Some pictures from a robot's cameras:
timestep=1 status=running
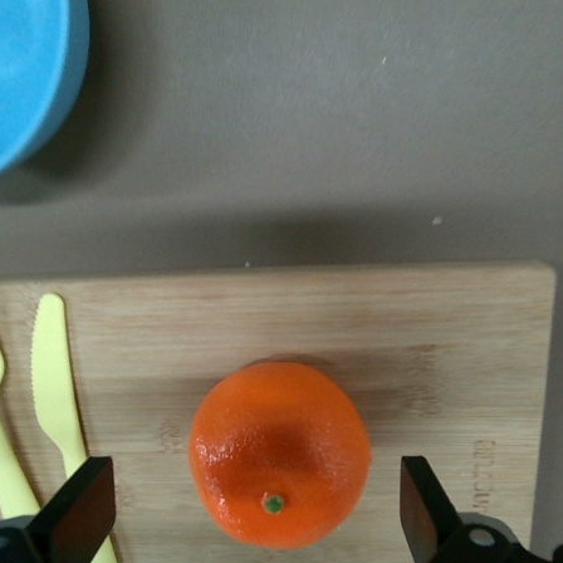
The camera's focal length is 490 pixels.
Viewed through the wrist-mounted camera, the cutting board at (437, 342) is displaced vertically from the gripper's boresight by 0.030 meters up.
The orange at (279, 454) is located 0.019 meters from the end effector's fingertips.
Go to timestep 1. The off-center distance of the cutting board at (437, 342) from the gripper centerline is 0.078 meters to the right.
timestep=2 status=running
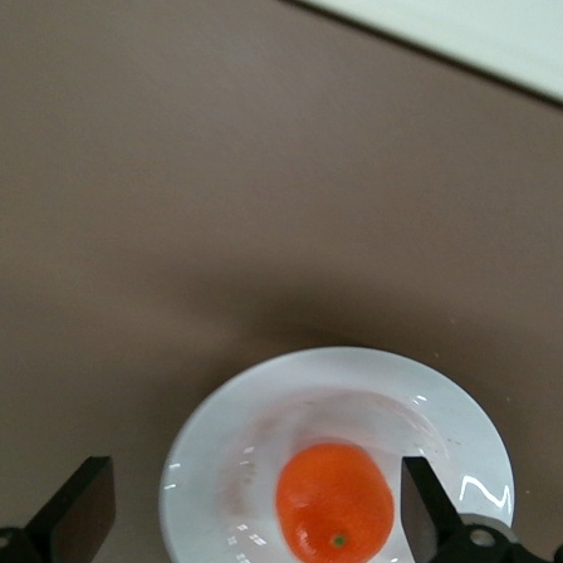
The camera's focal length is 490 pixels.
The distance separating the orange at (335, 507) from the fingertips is 0.142 meters.
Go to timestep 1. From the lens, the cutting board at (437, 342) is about 0.222 meters away.
